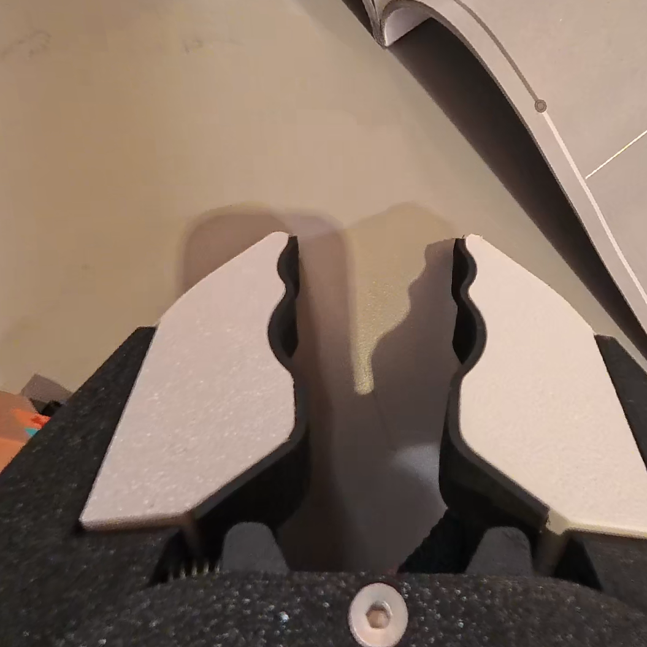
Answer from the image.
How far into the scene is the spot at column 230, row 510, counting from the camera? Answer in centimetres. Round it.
I'd estimate 7 centimetres.
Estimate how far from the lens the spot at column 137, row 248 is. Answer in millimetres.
150 millimetres or so.
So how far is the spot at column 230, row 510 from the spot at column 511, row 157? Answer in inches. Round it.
Looks like 5 inches.
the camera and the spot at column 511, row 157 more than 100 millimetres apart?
Yes.
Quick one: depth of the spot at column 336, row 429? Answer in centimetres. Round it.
About 14 centimetres from the camera.
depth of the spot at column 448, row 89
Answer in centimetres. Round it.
Roughly 15 centimetres from the viewpoint.
